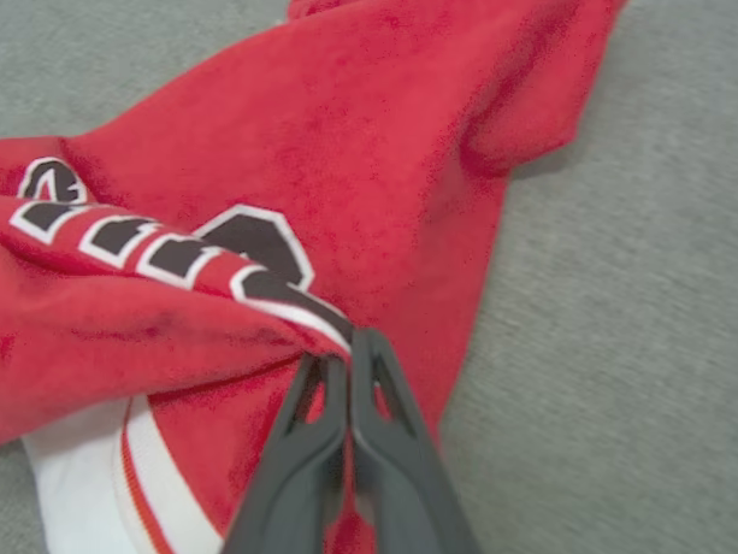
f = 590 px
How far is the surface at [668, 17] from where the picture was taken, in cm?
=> 22.8 centimetres from the camera.
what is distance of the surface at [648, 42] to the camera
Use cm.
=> The camera is 22.2 centimetres from the surface at [648, 42].
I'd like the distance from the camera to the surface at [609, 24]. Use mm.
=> 182 millimetres, roughly.
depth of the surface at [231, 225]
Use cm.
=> It's 17.1 centimetres away.
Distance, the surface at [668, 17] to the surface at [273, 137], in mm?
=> approx 159 millimetres
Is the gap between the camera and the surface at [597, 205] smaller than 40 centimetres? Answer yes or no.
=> yes
